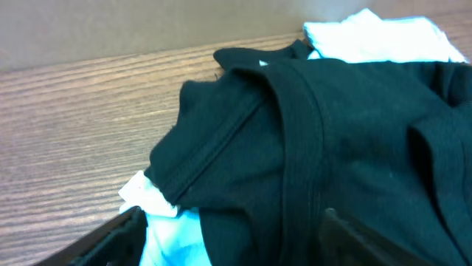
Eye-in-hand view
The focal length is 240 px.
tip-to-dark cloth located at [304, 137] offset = 1.3 in to the right / 0.9 in up / 1.2 in forward
